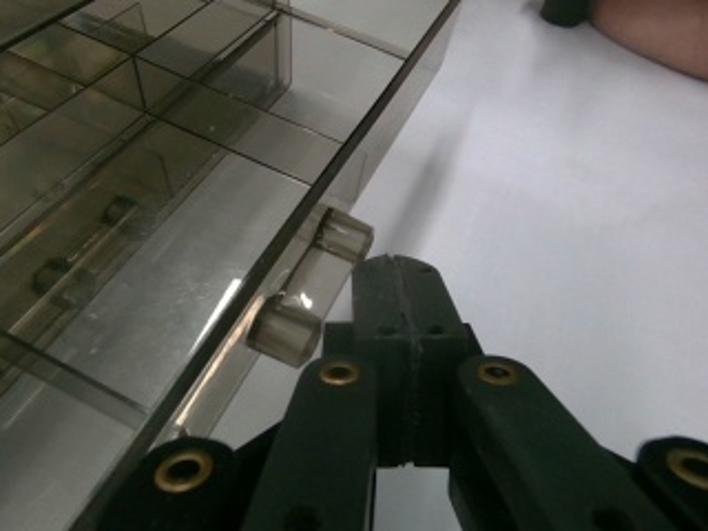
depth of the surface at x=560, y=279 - 6.4 in.
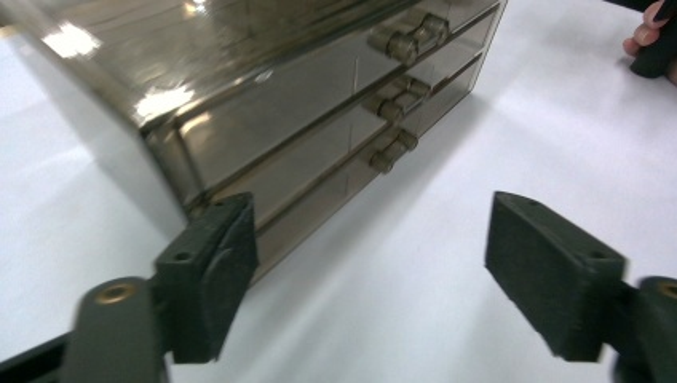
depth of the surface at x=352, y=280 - 6.6 in.
